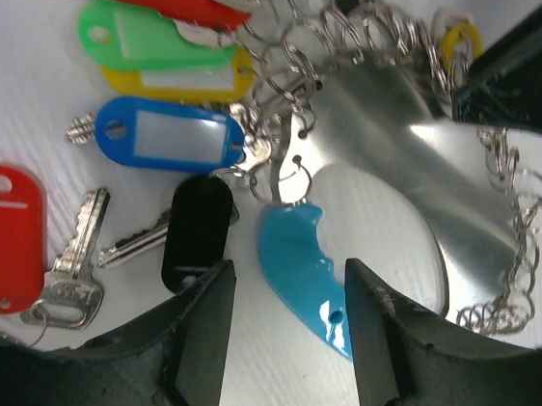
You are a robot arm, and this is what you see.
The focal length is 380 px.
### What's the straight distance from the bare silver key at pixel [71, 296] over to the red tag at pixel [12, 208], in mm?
Around 35 millimeters.

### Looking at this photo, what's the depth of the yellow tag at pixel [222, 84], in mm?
Around 131 millimeters.

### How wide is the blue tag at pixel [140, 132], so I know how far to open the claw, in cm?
Around 2.2 centimeters.

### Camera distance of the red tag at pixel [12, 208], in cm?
Around 11.6 centimeters.

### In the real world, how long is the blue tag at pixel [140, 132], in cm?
Around 4.8 centimeters.

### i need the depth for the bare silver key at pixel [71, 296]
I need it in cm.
Around 13.0 centimeters.

